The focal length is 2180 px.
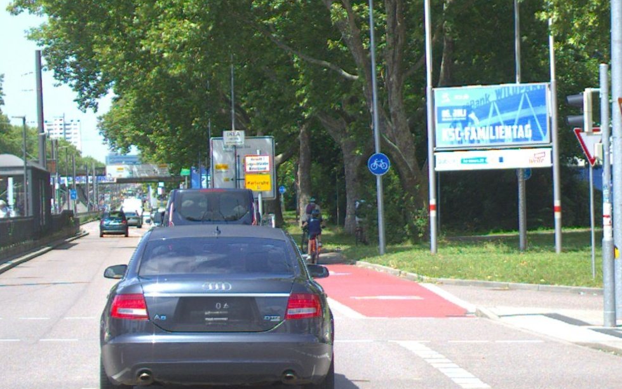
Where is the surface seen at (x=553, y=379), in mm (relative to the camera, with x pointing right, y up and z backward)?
(2215, -1678, -19832)

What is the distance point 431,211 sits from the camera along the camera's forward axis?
66.5 meters

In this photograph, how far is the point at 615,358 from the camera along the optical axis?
22.8m

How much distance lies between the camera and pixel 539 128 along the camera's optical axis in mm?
55068

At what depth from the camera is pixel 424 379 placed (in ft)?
65.3

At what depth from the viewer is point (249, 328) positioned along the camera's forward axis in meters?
15.9

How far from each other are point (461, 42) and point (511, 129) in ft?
75.1

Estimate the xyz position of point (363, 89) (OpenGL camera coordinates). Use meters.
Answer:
(1.82, 3.59, -74.92)

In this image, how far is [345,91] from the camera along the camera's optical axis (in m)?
75.4

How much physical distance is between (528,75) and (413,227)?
586cm

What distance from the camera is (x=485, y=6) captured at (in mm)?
63955

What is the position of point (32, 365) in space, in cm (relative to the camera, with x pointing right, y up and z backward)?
(-274, -166, -2136)

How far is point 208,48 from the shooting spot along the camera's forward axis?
6538 cm

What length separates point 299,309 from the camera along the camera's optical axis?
15925mm

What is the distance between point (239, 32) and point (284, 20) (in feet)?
36.6
